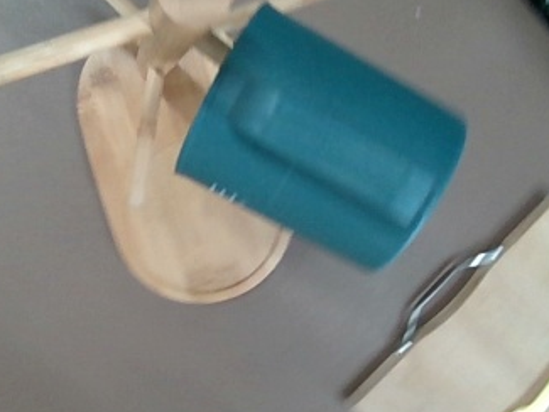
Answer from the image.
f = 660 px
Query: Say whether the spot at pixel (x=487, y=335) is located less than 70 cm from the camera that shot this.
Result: Yes
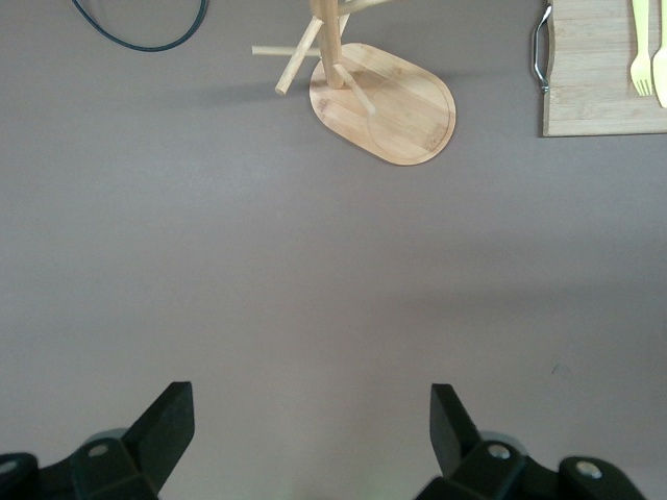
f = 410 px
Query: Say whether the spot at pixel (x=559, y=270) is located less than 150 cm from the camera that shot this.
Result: Yes
